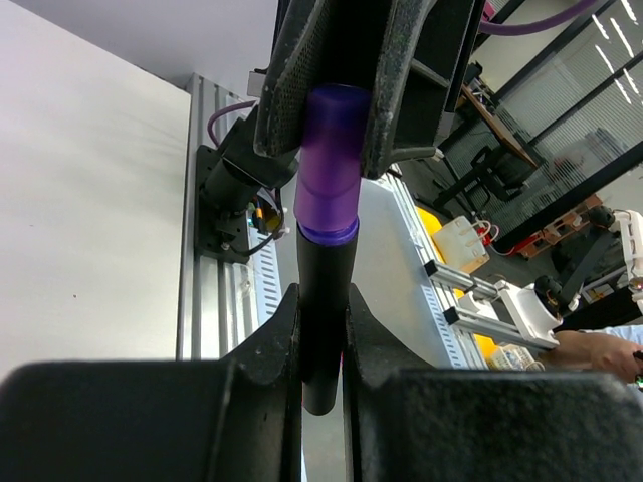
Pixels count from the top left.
Operator: Tell me the distance between the spot at (x=145, y=227) and the spot at (x=137, y=86). (in mm)
Robot: 269 millimeters
Operator: How far back from the lens is the spot at (x=568, y=124)? (in mm)
Robot: 3918 millimeters
Operator: which is nearer, the spot at (x=545, y=78) or the spot at (x=106, y=282)
Robot: the spot at (x=106, y=282)
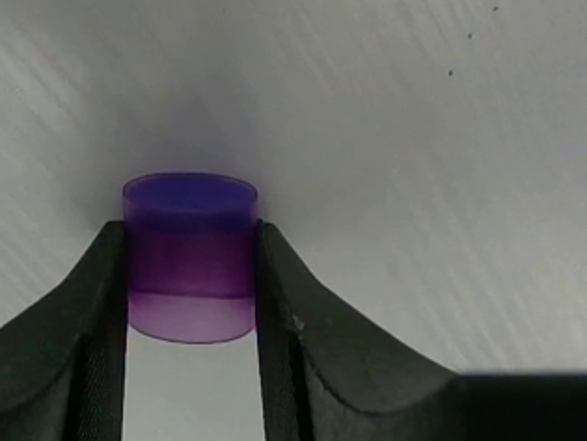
Operator: Tell me the distance between the spot at (x=183, y=263) and the spot at (x=368, y=118). (in mm)
Robot: 45 millimeters
Operator: How far back from the lens is the spot at (x=241, y=69)? (in mm)
Robot: 134 millimeters
Operator: which is nearer, the spot at (x=492, y=272) or the spot at (x=368, y=118)
Robot: the spot at (x=368, y=118)
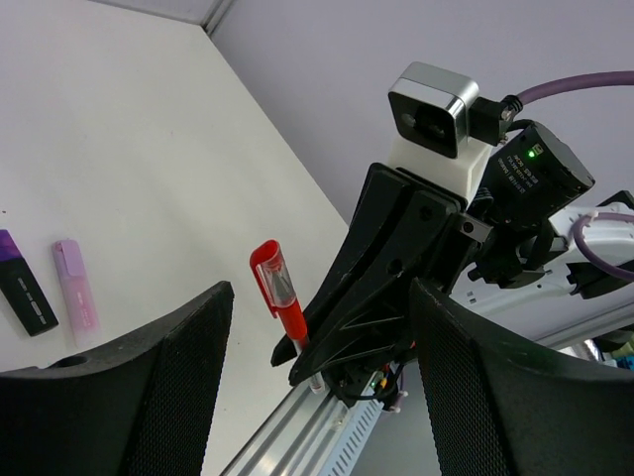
Operator: Tell me the distance between the spot at (x=210, y=380) and the spot at (x=526, y=137). (in mm)
Robot: 236 millimeters
Operator: How far back from the lens is the spot at (x=52, y=276)? (in mm)
Robot: 383 millimeters
Operator: which is nearer, the spot at (x=490, y=80) or the spot at (x=526, y=137)
Robot: the spot at (x=526, y=137)
